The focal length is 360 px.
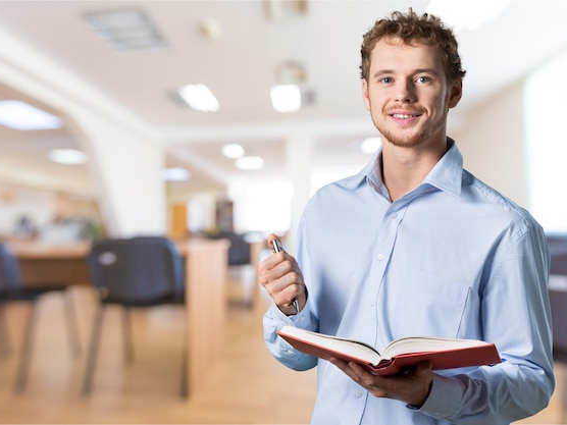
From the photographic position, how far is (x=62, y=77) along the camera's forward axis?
283 cm

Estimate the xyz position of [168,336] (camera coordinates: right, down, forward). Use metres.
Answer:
(-0.83, 0.90, 2.61)

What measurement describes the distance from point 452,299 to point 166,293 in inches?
63.7

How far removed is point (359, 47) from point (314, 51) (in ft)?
1.28

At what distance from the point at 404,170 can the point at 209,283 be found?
5.49 ft

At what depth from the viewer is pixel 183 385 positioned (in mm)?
1845

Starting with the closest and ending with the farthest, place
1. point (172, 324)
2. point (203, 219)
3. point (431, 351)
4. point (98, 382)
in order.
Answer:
point (431, 351)
point (98, 382)
point (172, 324)
point (203, 219)

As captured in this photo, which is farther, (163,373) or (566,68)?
(163,373)

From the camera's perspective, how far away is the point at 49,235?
2955 mm

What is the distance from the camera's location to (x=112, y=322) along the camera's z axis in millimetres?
2959

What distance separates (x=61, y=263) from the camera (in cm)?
259

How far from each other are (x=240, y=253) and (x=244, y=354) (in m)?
1.41

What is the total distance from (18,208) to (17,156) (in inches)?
128

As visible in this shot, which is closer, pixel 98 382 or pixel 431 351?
pixel 431 351

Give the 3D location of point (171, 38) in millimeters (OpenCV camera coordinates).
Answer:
(-620, -966, 1993)

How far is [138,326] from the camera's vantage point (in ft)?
9.20

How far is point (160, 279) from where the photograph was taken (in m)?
1.87

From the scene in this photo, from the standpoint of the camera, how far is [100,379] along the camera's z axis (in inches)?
74.9

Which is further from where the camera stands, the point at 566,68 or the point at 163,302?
the point at 163,302

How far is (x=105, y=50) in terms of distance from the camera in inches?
93.6

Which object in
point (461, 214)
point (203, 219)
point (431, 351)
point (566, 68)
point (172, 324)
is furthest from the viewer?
point (203, 219)

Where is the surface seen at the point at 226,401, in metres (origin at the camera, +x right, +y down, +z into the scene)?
(-0.26, 0.87, 1.67)

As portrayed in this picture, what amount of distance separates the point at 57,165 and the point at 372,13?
9.01m
